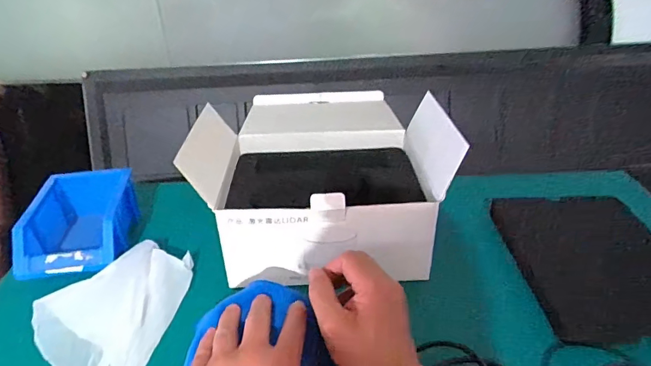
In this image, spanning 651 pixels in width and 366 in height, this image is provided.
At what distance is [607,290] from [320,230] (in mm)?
394

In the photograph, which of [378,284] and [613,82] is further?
[613,82]

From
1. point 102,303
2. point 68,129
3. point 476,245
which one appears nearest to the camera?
point 102,303

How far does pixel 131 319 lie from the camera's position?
486mm

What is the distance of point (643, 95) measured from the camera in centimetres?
92.0

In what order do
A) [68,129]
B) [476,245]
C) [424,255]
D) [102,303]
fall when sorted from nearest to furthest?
[102,303] → [424,255] → [476,245] → [68,129]

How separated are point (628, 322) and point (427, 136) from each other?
1.091ft

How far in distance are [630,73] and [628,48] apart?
110 millimetres

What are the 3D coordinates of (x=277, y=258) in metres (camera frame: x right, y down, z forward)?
(-0.060, 0.095, 0.546)

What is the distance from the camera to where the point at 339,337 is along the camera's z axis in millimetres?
367

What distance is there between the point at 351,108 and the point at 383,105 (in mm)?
60

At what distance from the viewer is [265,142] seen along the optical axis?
26.65 inches

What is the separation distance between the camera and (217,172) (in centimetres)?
55.0

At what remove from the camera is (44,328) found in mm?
475

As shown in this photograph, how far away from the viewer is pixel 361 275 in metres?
0.39

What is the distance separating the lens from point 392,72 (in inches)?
39.72

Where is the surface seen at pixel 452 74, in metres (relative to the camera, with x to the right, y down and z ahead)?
(0.283, -0.241, 0.963)

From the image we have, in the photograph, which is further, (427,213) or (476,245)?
(476,245)

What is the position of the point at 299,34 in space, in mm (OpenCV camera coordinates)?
(-146, -822, 2398)

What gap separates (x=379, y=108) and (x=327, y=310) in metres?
0.50

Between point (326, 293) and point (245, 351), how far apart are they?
0.09 m

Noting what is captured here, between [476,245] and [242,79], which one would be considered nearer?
[476,245]

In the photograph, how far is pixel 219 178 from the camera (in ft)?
1.78
